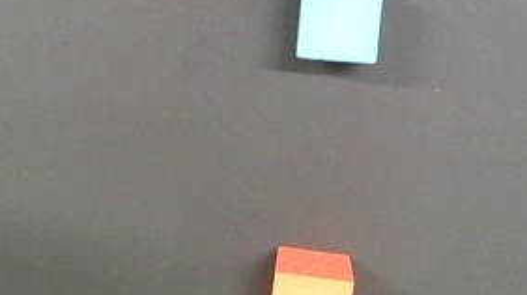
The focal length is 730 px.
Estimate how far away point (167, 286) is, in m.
0.61
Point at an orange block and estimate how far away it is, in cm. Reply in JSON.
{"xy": [313, 280], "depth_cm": 54.7}
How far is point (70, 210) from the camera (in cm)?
61.5
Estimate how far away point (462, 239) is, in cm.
59.6
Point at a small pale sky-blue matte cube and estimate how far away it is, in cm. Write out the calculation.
Position in the image: (341, 10)
Edge pixels: (299, 16), (381, 24)
Size in pixels = √((381 - 299)² + (24 - 16)²) = 82 px
Actual size ≈ 5.9 cm
Distance = focal length · actual size / size in pixels = 730 · 5.9 / 82 = 52.5 cm
